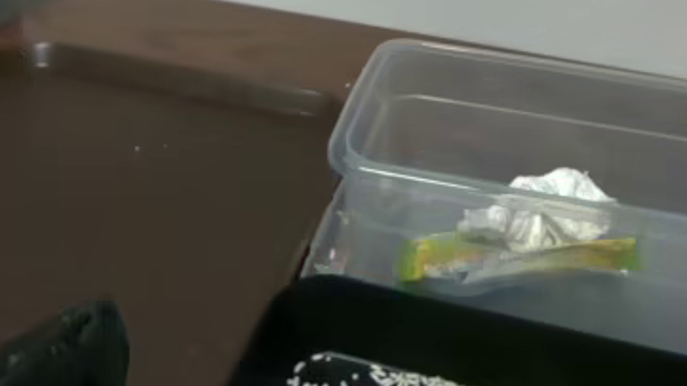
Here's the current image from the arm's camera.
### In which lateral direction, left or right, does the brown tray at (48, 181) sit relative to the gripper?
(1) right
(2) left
2

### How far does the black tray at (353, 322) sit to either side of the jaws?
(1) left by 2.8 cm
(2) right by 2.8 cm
1

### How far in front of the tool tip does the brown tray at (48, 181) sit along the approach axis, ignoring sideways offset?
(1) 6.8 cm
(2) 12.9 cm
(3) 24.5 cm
3

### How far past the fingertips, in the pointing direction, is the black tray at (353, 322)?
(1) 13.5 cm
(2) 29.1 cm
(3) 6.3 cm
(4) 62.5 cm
1

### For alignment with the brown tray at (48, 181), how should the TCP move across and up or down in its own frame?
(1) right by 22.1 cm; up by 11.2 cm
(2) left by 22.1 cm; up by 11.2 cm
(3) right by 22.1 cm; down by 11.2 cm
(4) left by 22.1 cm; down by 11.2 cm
4

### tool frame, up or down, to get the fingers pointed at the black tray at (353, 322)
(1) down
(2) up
1

